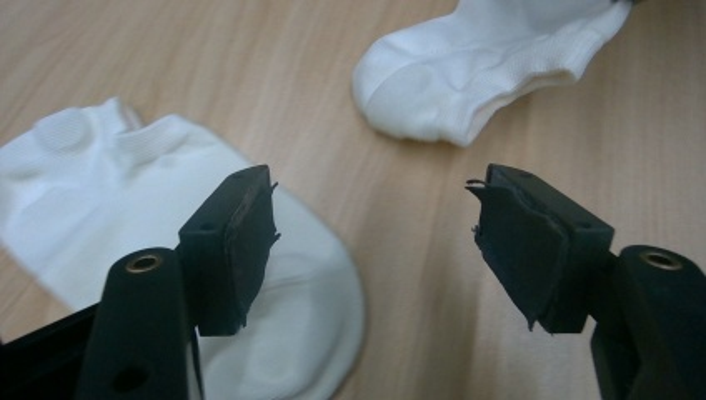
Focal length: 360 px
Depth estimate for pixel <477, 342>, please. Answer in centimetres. 11.5 centimetres.
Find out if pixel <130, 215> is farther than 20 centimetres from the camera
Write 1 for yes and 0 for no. 0
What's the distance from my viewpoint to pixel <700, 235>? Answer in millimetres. 120 millimetres.
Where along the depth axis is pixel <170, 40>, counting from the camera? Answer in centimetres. 19.8 centimetres.
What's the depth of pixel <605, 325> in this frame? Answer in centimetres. 6.8 centimetres.
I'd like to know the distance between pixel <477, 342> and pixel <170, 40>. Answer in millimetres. 211 millimetres.
